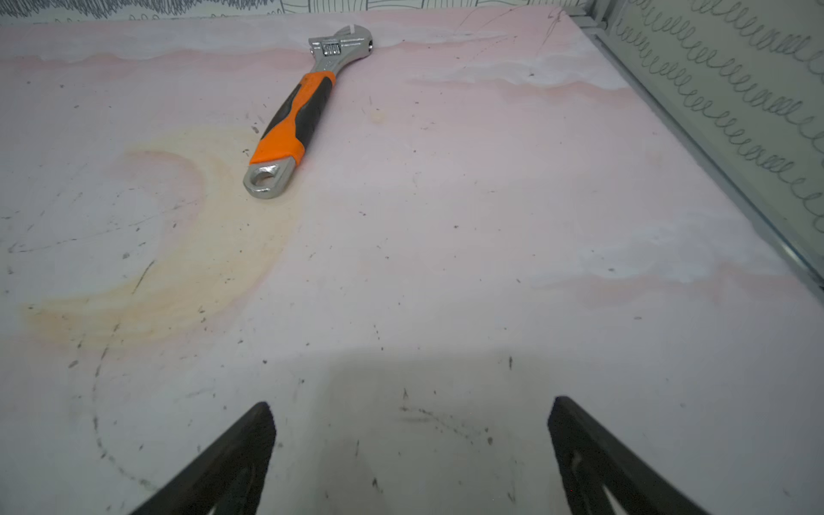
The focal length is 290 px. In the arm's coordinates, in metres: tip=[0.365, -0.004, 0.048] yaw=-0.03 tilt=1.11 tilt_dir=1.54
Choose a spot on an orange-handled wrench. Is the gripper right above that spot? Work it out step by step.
Orange-handled wrench: at (287, 134)
Where the gripper would land: (408, 429)
Offset right in the picture ≈ -0.080 m
Offset up in the picture ≈ 0.150 m
Picture right, in the arm's axes = (cos(yaw), sin(yaw)) = (cos(-0.03), sin(-0.03)) = (1.000, -0.030)
Picture up, in the arm's axes = (-sin(yaw), cos(yaw)) = (0.030, 1.000)
Move = offset right · picture right + offset up · picture up = -0.080 · (1.000, -0.030) + 0.150 · (0.030, 1.000) = (-0.075, 0.152) m
Goal = tip + move = (0.365, -0.004) + (-0.075, 0.152) = (0.290, 0.148) m
Distance to move = √((-0.075)² + 0.152²) = 0.169 m
Lined up (within 0.02 m)? 0.169 ≥ 0.02, so no
